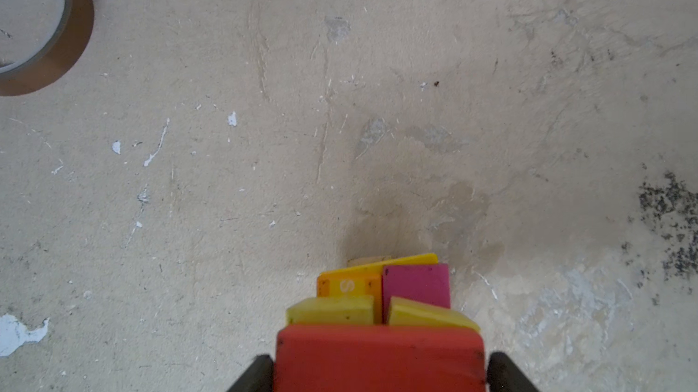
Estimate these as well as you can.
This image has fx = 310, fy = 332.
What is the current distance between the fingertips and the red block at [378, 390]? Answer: 1.4 centimeters.
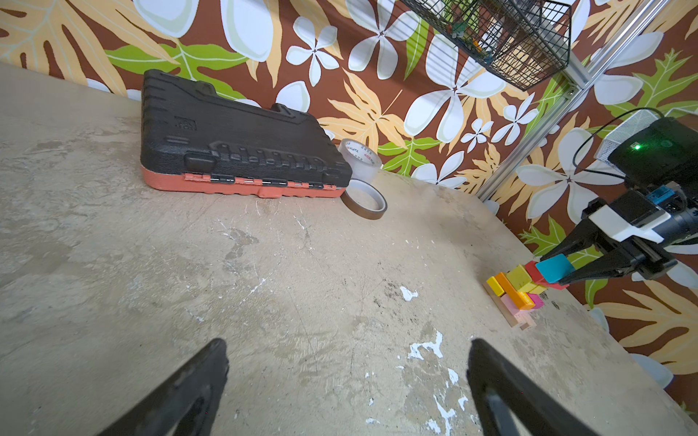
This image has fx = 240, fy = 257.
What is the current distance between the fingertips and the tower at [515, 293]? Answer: 39.6 centimeters.
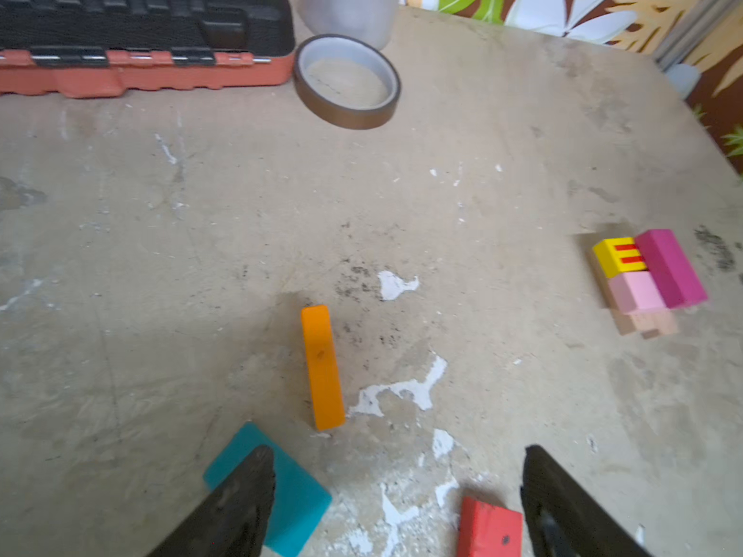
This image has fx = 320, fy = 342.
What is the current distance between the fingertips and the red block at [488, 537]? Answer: 11.2 centimeters.
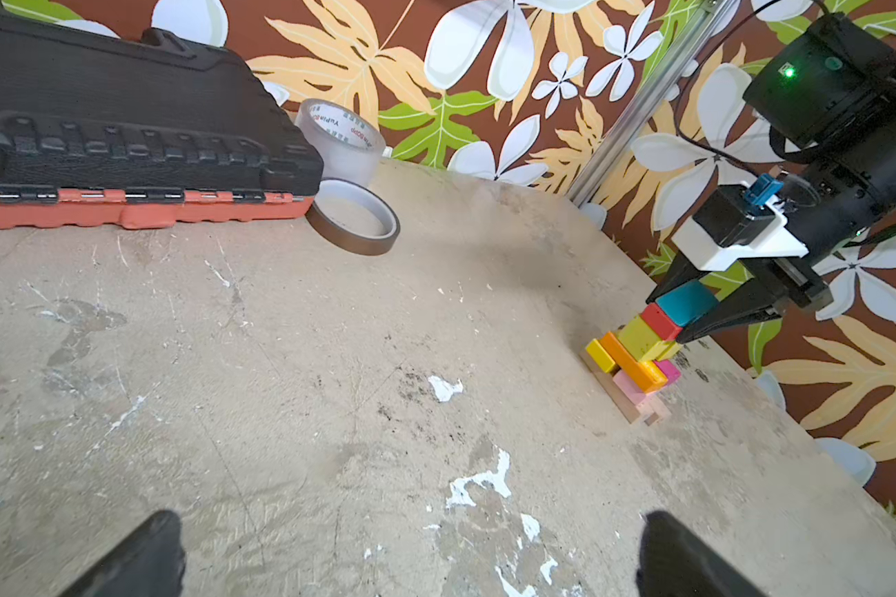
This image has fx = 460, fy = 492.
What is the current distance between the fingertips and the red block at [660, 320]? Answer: 37.4 centimeters.
